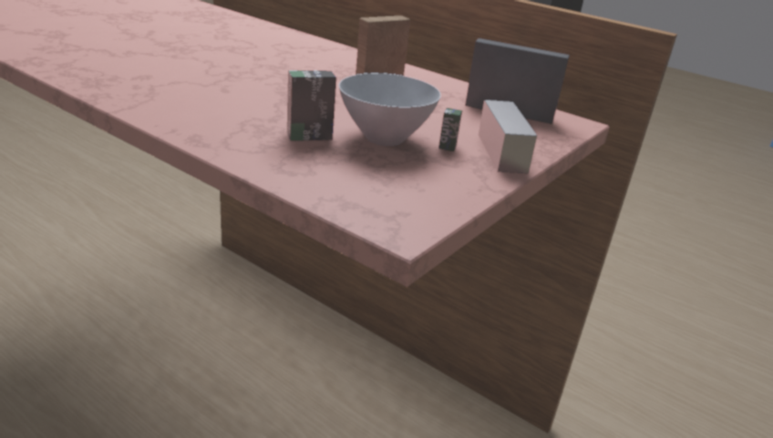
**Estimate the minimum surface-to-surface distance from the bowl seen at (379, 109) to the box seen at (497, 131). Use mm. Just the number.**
71

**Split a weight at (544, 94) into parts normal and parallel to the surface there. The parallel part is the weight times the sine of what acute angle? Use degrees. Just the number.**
90

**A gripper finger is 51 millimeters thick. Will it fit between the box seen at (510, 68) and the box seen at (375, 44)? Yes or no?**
Yes.

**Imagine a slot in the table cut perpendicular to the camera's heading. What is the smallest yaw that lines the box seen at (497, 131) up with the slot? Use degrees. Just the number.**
86

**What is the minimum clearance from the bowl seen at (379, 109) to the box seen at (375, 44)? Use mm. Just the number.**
116

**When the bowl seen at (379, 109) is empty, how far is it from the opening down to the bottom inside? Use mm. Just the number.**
59

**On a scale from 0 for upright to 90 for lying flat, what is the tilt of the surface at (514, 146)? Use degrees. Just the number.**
0

